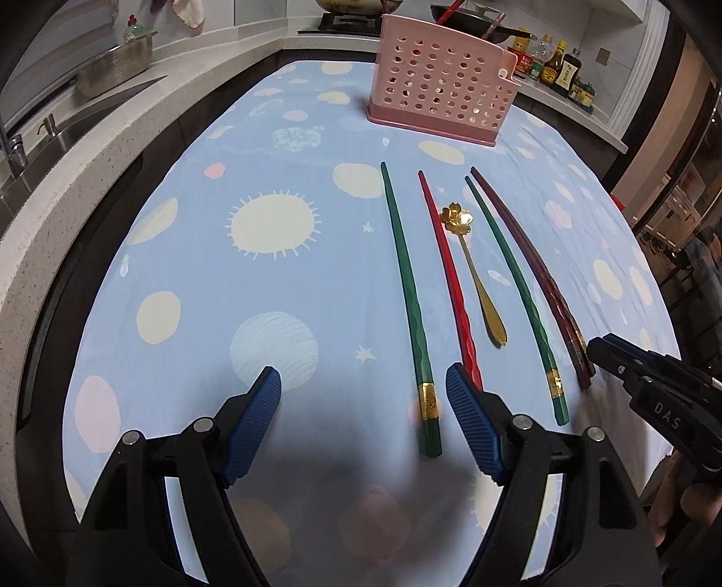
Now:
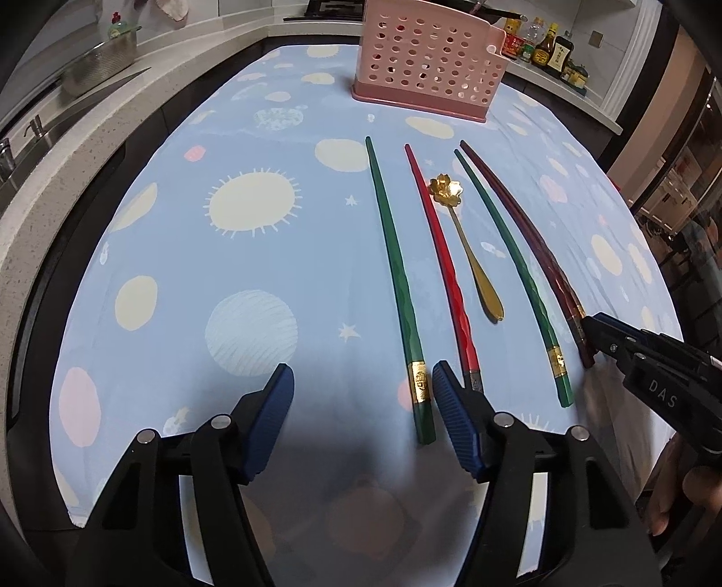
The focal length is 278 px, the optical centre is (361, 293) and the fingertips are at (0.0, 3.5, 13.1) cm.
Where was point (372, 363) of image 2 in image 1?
[386, 384]
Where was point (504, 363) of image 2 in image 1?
[506, 385]
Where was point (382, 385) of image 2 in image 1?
[395, 404]
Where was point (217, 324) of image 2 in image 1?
[241, 343]
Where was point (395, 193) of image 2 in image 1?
[410, 221]
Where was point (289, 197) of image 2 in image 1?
[308, 222]
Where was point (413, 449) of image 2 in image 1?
[417, 463]
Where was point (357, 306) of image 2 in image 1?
[373, 330]
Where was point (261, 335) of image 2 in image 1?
[283, 354]
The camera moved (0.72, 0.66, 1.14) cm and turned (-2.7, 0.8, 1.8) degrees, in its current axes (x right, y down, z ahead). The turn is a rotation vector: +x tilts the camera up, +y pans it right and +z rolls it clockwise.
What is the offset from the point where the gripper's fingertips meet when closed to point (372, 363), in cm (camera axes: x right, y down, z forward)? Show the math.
In image 1: (386, 384)
Lens distortion: too large to triangulate
Estimated depth ≈ 12.9 cm
Right of the camera = (x - centre x) * depth / focal length = (372 - 361) * 12.9 / 278 = 0.5 cm
Down from the camera = (y - centre y) * depth / focal length = (363 - 293) * 12.9 / 278 = 3.2 cm
Offset = (right, down, depth) - fingertips = (0.5, 3.2, 12.9) - (0.0, 3.5, 13.1) = (0.5, -0.3, -0.2) cm
Would closing now pinch that exact spot? yes
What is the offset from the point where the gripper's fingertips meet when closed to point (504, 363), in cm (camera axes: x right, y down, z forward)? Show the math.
In image 1: (506, 385)
Lens distortion: too large to triangulate
Estimated depth ≈ 13.6 cm
Right of the camera ≈ 7.9 cm
Down from the camera ≈ 3.9 cm
Offset = (right, down, depth) - fingertips = (7.9, 3.9, 13.6) - (0.0, 3.5, 13.1) = (7.9, 0.4, 0.5) cm
Would closing now pinch that exact spot? no
